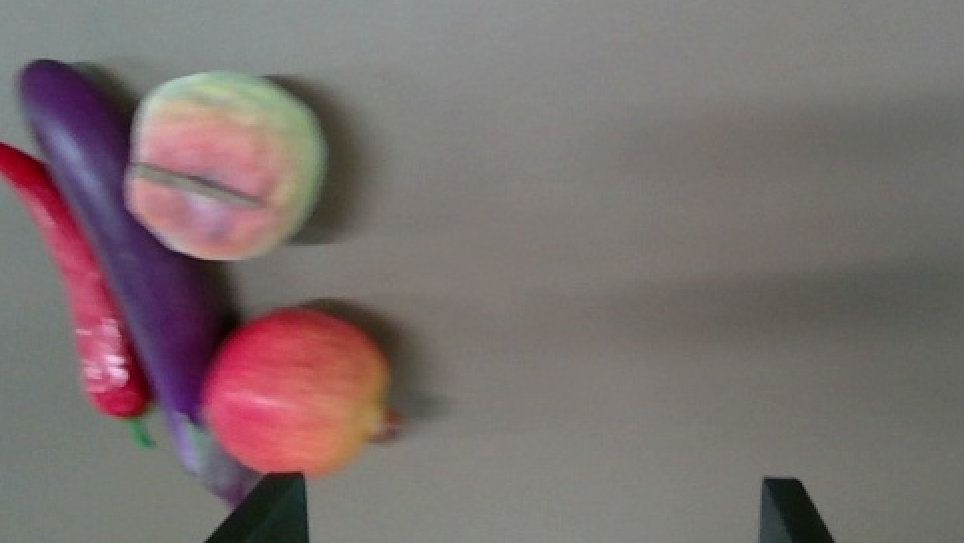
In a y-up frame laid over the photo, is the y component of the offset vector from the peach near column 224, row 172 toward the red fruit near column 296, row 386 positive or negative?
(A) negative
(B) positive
A
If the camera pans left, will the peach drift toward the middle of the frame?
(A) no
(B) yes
B
